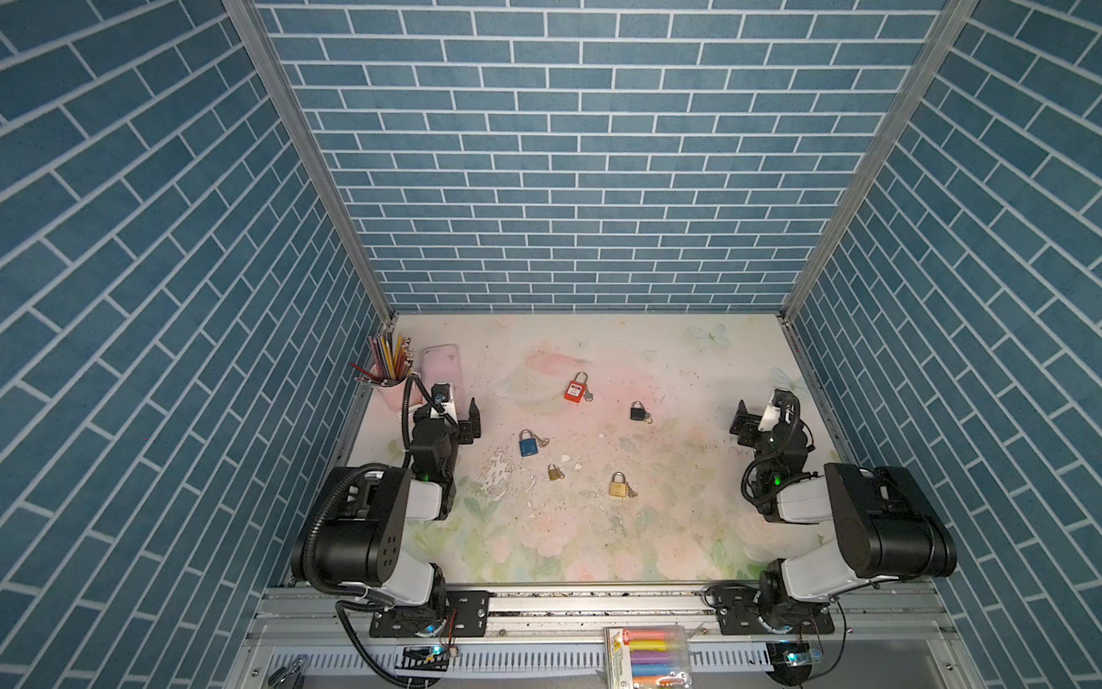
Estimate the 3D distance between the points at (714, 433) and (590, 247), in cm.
55.4
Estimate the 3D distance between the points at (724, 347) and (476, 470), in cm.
72.7
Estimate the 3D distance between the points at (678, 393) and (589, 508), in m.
0.371
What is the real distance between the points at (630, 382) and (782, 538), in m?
0.469
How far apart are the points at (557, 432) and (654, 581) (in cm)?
36.5
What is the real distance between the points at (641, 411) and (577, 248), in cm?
44.6
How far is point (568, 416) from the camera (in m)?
1.019
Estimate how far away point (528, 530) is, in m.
0.837
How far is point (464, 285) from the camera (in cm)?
120.6
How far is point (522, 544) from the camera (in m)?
0.817
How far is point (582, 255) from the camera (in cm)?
112.4
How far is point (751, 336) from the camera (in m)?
1.195
